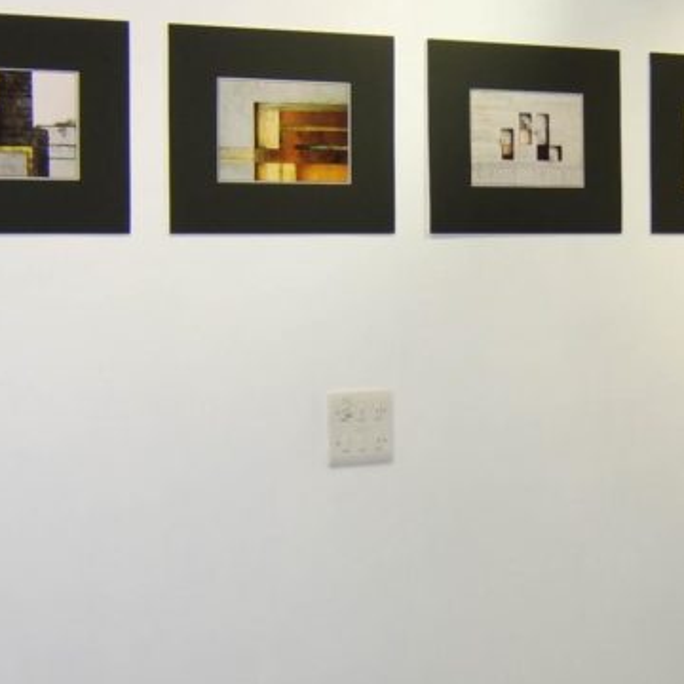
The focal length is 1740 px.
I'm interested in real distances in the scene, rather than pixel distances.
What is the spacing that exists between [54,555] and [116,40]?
3.43ft

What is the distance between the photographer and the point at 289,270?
3.76 metres

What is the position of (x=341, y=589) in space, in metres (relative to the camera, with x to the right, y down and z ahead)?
(0.00, 0.54, 3.83)

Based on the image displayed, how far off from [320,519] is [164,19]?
1115 millimetres

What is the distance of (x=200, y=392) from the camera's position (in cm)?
368

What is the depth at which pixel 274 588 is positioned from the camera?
3757mm

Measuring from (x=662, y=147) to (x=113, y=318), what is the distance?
1.43 m

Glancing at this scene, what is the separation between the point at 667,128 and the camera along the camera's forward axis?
4.17 m

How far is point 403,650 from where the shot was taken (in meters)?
3.90

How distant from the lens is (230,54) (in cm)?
367

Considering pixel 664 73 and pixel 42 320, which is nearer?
pixel 42 320

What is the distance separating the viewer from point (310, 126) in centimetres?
376

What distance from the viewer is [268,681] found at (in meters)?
3.76

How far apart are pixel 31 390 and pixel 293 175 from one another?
722mm

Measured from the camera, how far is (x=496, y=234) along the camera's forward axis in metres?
3.98

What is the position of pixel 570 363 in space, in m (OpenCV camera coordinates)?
(0.54, 0.05, 4.08)

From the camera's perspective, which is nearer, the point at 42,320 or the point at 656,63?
the point at 42,320

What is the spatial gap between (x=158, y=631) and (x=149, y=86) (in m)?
1.12

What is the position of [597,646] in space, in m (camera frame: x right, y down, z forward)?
(0.61, 0.72, 4.13)

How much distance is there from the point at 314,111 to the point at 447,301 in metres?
0.53
